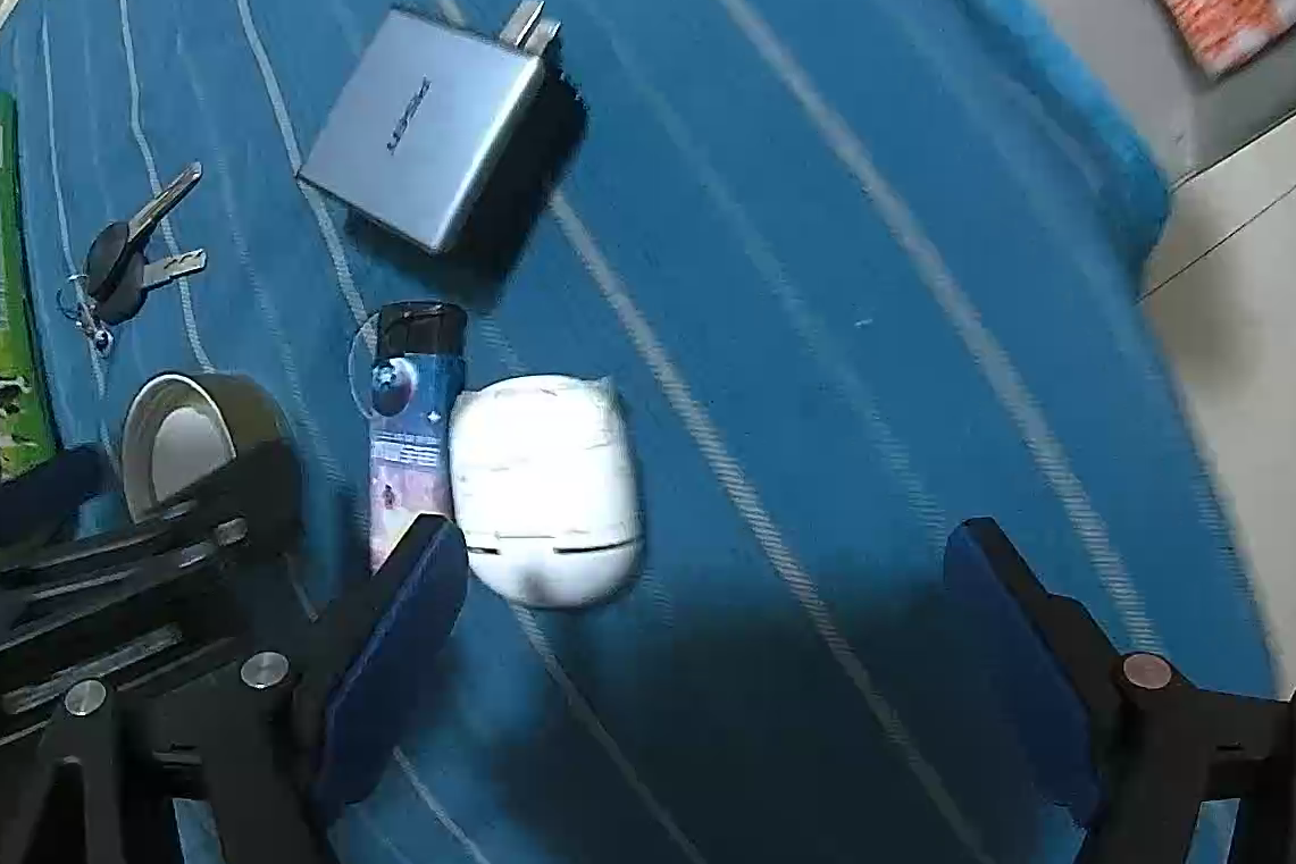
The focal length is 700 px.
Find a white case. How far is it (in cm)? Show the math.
Position in the image: (551, 486)
Endpoints: (528, 376), (559, 609)
Span in the image = √((559 - 528)² + (609 - 376)²) = 235 px
Physical span ≈ 5.6 cm
Depth = focal length × physical span / span in the image = 700 × 5.6 / 235 = 16.7 cm
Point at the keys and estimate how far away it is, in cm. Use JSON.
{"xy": [131, 259], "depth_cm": 20.2}
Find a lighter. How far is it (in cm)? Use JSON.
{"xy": [415, 429], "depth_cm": 17.1}
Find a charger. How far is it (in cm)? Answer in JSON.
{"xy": [437, 134], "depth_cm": 15.6}
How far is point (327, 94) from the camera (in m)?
0.194
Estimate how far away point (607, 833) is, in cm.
16.4
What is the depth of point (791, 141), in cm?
17.2
